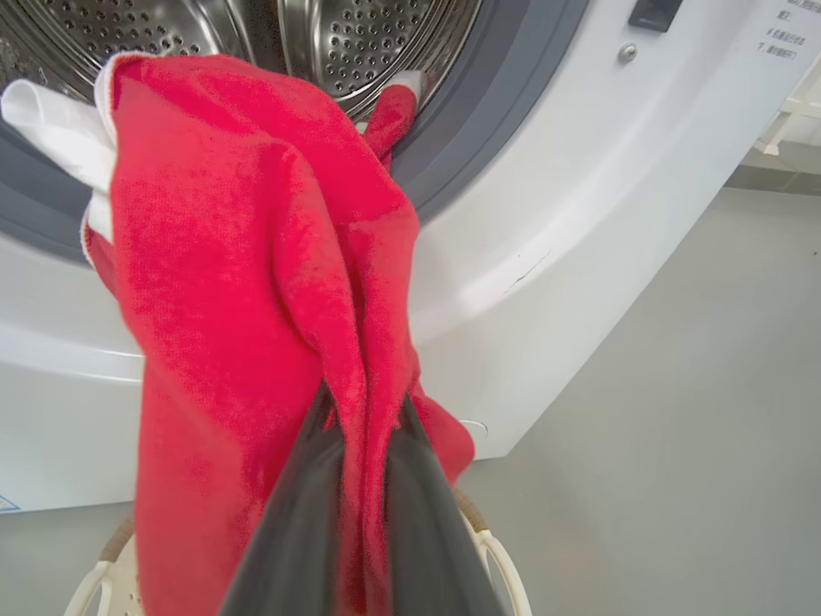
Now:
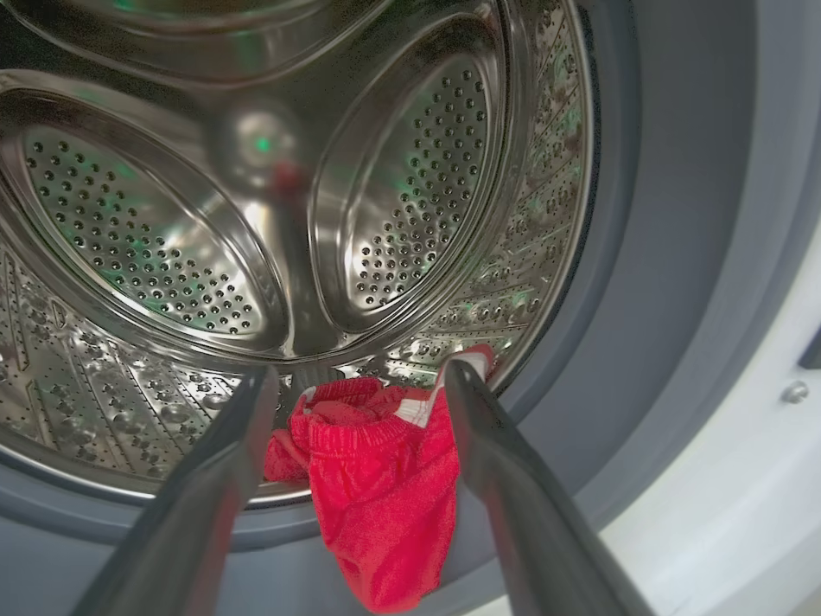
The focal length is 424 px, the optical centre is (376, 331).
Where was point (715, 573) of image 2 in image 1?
[571, 223]
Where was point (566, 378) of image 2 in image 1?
[475, 52]
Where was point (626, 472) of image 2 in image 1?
[502, 102]
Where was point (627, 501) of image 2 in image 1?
[505, 136]
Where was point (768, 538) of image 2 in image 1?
[609, 191]
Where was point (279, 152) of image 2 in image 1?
out of view
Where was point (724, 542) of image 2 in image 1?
[580, 198]
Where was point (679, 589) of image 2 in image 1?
[546, 239]
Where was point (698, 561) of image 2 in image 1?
[561, 215]
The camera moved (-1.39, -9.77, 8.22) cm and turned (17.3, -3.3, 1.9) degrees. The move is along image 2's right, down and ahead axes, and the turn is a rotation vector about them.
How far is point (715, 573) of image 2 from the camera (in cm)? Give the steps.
In image 1: (571, 223)
Lens distortion: too large to triangulate
Depth ≈ 17.8 cm
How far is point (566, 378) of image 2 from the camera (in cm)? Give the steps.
In image 1: (475, 52)
Lens distortion: small
With the camera's turn undone = (475, 52) rotated by (-17.3, 3.3, -1.9) degrees = (480, 204)
Parallax in y = 204 - 378 = -174 px
Pixels from centre = 204 - 331 = -127 px
Depth = (focal length × move down - pixels from centre × move ahead) / parallax = (424 × (-9.77) - (-127) × 8.22) / (-174) = (-4142.48 - (-1043.94)) / (-174) = -3098.54 / (-174) = 17.8 cm
